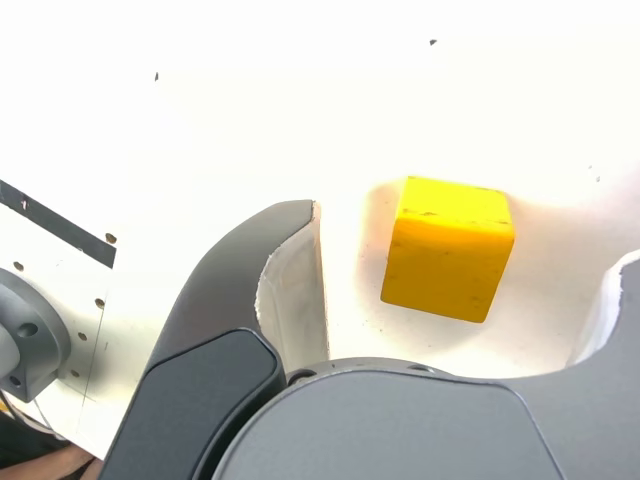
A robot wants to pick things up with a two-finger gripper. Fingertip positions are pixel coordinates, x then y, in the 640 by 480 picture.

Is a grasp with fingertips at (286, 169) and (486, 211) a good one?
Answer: No

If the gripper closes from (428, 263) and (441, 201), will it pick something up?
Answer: No

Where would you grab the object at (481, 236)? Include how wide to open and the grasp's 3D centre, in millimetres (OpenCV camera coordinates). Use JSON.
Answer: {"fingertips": [[370, 222], [521, 248]], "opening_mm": 64, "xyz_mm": [55, -2, 170]}

